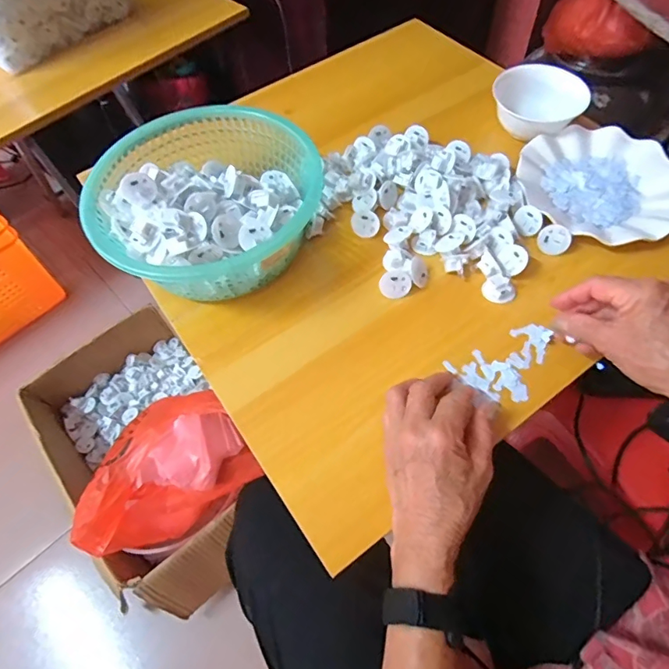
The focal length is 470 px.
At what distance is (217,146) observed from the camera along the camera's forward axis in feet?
1.85

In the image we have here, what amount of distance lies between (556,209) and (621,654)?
42.8 cm

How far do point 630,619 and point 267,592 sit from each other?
1.002ft

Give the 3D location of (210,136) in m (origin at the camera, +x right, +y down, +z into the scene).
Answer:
(-0.147, -0.235, 0.552)

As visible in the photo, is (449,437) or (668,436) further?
(668,436)

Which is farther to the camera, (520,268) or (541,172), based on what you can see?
(541,172)

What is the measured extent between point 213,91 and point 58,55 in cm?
51.2

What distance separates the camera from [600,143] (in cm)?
58.2

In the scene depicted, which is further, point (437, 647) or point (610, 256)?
point (610, 256)

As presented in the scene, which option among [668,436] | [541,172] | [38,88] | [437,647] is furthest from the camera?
[38,88]

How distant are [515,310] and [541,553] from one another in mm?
251

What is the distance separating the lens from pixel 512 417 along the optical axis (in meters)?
0.42

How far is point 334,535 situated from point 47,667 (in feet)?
2.64

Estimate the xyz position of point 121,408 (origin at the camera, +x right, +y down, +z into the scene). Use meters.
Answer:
(-0.428, 0.148, 0.937)

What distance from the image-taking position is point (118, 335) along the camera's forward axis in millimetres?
935

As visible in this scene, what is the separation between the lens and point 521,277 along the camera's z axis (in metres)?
0.49

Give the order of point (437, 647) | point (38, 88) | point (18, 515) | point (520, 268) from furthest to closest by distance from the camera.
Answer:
point (18, 515) > point (38, 88) > point (520, 268) > point (437, 647)

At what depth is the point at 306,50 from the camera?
0.90 meters

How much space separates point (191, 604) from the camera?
0.74 m

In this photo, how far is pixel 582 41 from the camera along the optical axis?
92.0 cm

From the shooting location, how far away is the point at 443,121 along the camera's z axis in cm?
66.1

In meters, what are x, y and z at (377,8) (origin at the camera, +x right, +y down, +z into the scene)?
(0.118, -0.884, 1.267)

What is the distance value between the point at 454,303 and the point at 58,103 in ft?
2.50
